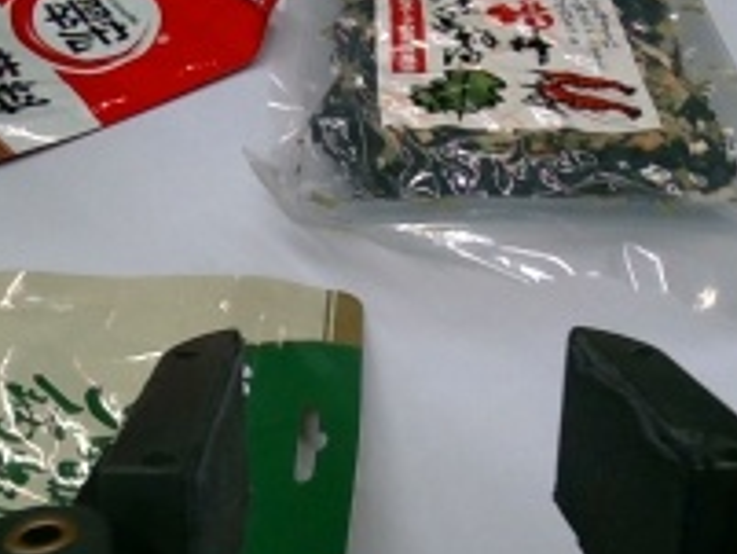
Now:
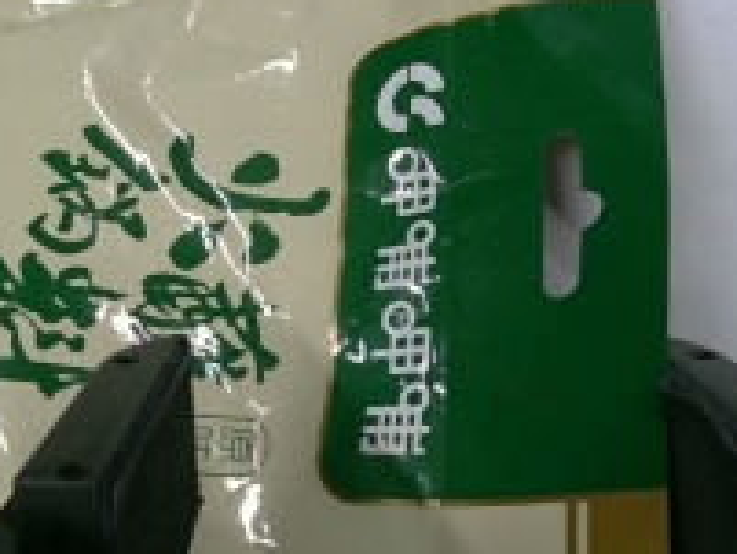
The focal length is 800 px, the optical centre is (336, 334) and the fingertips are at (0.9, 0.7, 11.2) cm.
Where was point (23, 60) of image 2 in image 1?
out of view
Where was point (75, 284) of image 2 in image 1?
[15, 460]
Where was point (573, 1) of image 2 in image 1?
[322, 344]
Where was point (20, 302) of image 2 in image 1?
out of view
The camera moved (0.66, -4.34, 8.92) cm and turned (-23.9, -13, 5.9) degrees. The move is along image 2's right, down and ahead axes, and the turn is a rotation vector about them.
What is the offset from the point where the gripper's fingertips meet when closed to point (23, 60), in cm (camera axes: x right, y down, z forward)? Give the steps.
In image 1: out of view, so can't triangulate
Estimated depth ~ 14.8 cm
Right of the camera = (x - centre x) * depth / focal length = (23 - 336) * 14.8 / 800 = -5.8 cm
Down from the camera = (y - centre y) * depth / focal length = (60 - 334) * 14.8 / 800 = -5.1 cm
Offset = (right, down, depth) - fingertips = (-5.8, -5.1, 14.8) - (0.9, 0.7, 11.2) = (-6.7, -5.8, 3.6) cm
Would the fingertips close on that exact spot? no
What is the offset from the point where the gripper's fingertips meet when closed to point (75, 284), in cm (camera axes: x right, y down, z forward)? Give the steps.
In image 1: (15, 460)
Lens distortion: small
Without the rotation = (15, 460) rotated by (23.9, 13, -5.9) degrees = (207, 144)
Parallax in y = 144 - 284 = -140 px
Pixels from centre = 144 - 334 = -190 px
Depth = (focal length * move down - pixels from centre * move ahead) / parallax = (800 * (-4.34) - (-190) * 8.92) / (-140) = (-3472 - (-1694.8)) / (-140) = -1777.2 / (-140) = 12.7 cm
Right of the camera = (x - centre x) * depth / focal length = (75 - 336) * 12.7 / 800 = -4.1 cm
Down from the camera = (y - centre y) * depth / focal length = (284 - 334) * 12.7 / 800 = -0.8 cm
Offset = (right, down, depth) - fingertips = (-4.1, -0.8, 12.7) - (0.9, 0.7, 11.2) = (-5.0, -1.5, 1.5) cm
Would the fingertips close on that exact spot? no
